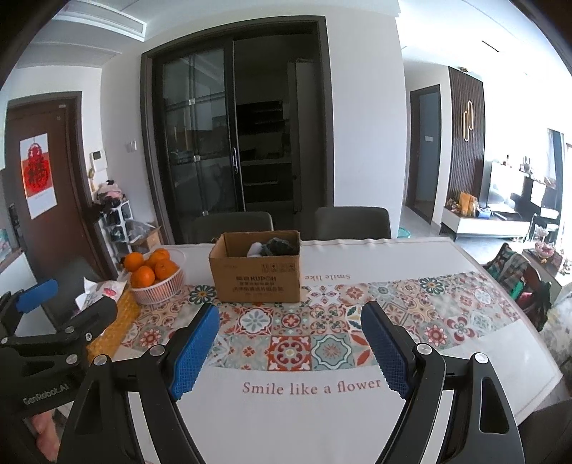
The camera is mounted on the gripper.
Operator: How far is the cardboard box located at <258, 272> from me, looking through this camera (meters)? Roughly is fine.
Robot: 0.54 meters.
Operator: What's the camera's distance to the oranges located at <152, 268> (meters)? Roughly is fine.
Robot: 0.60 meters.
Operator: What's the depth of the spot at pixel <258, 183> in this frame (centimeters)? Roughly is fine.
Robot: 349 centimeters.
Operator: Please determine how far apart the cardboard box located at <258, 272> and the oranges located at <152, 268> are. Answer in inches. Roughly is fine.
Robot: 14 inches.
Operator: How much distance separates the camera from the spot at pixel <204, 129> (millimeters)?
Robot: 1517 millimeters.
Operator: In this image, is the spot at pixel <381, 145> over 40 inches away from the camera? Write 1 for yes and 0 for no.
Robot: 1
